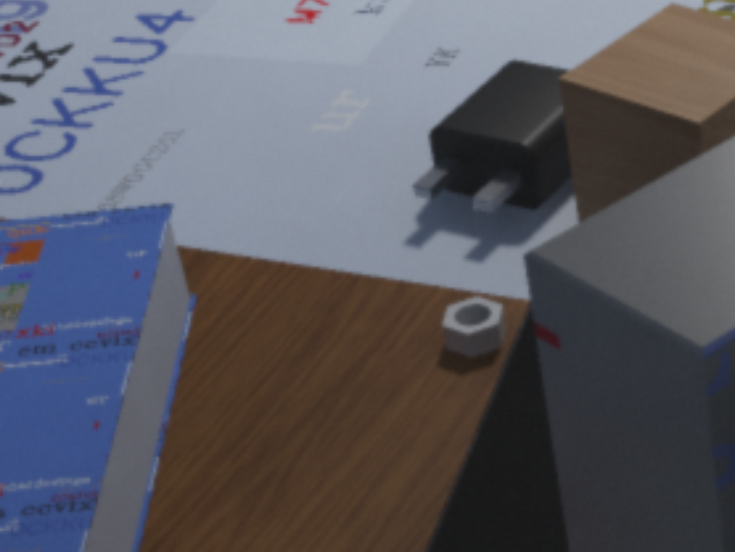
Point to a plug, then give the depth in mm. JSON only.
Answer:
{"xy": [503, 141], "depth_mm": 698}

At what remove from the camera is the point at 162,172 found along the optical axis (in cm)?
76.5

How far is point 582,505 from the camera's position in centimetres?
37.6

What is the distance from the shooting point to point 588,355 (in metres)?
0.352

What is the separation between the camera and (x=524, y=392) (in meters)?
0.615

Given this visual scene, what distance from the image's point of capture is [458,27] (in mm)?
817

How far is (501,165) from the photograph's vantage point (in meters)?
0.703

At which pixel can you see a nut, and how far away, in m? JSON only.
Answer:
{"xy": [474, 326], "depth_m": 0.644}
